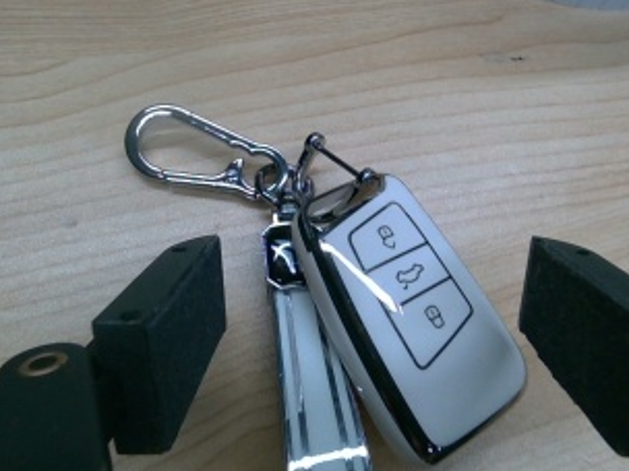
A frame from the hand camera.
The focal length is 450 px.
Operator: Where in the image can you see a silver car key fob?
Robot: (x=410, y=323)
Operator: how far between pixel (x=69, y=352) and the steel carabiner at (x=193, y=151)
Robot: About 3.2 inches.
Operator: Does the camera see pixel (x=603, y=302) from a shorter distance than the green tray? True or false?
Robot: I can't tell, because I don't see any green tray.
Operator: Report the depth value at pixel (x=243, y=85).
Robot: It's roughly 5.8 inches from the lens.
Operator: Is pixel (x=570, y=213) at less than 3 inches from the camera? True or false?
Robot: false
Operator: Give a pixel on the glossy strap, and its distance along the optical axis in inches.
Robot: (x=317, y=403), 3.7 inches
